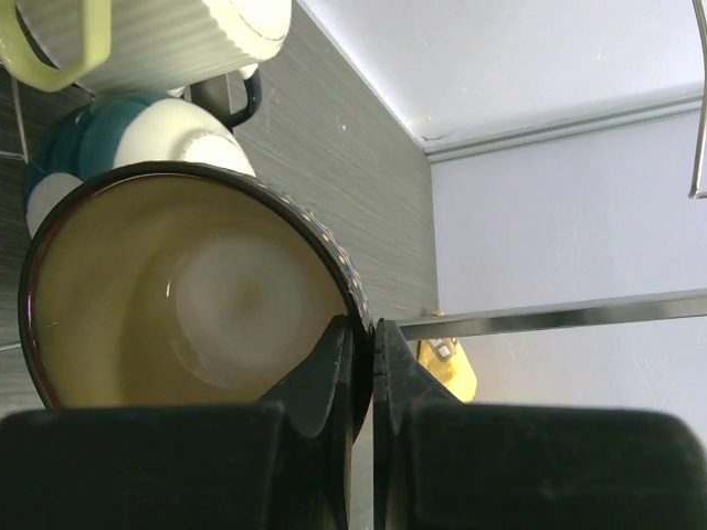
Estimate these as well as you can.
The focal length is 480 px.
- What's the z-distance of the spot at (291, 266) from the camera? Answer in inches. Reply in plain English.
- It's about 6.0 inches away.
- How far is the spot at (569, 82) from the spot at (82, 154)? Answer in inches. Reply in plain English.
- About 30.8 inches apart.
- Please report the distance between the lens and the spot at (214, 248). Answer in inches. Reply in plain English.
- It's about 6.3 inches away.
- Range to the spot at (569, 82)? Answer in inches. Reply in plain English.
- The camera is 30.3 inches from the spot at (569, 82).
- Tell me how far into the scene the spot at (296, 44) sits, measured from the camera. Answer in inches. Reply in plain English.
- About 21.3 inches.
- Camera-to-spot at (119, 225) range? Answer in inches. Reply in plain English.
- The spot at (119, 225) sits about 6.0 inches away.
